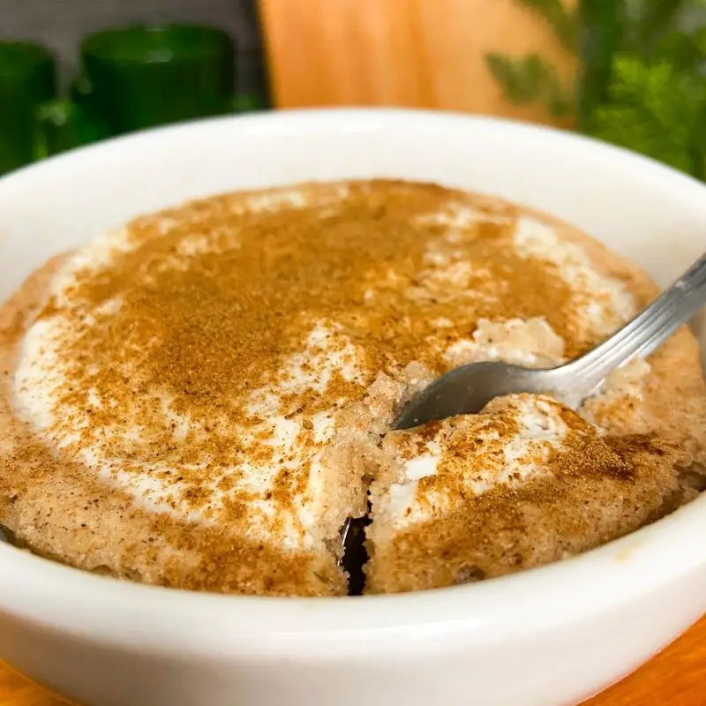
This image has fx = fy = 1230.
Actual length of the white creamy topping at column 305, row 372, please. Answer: I'd guess 3.5 inches.
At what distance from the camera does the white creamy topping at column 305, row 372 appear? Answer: Its depth is about 7.1 inches.
